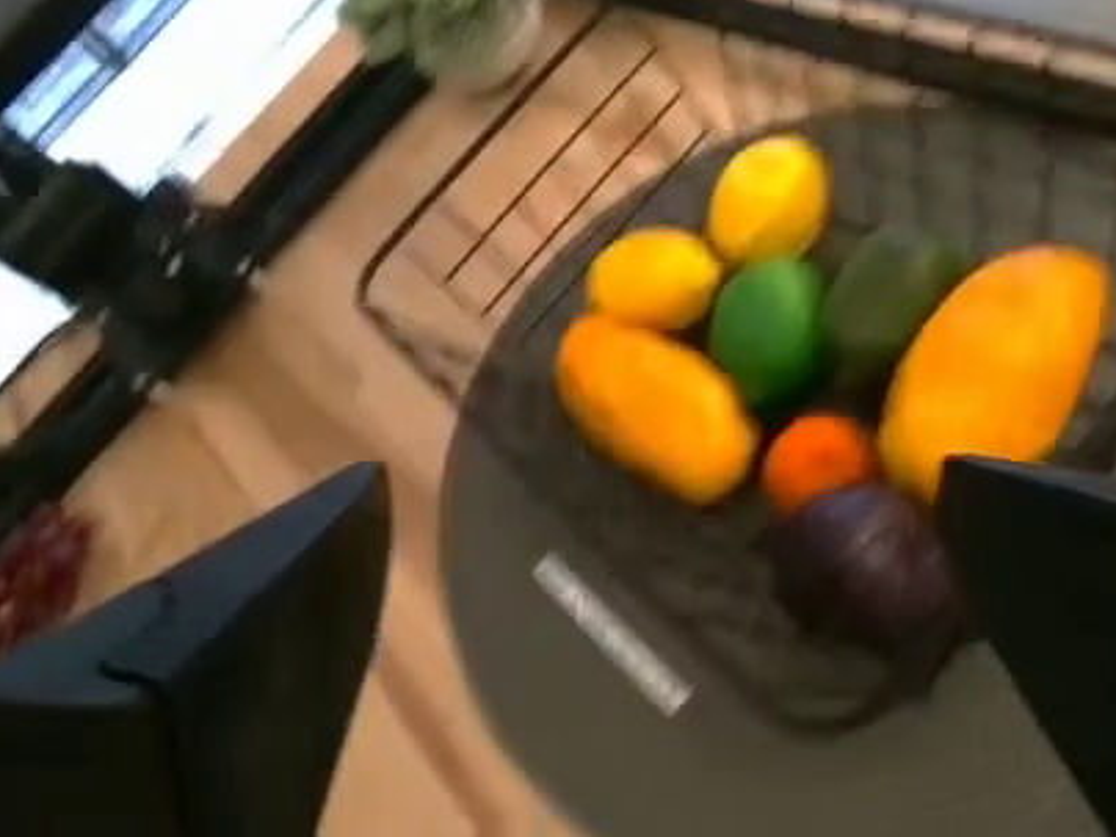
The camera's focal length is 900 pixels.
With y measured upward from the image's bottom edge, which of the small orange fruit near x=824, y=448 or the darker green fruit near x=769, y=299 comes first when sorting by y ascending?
The small orange fruit.

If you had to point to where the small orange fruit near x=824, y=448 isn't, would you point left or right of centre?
Left.

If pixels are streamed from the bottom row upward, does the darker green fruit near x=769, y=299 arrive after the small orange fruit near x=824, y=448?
Yes.

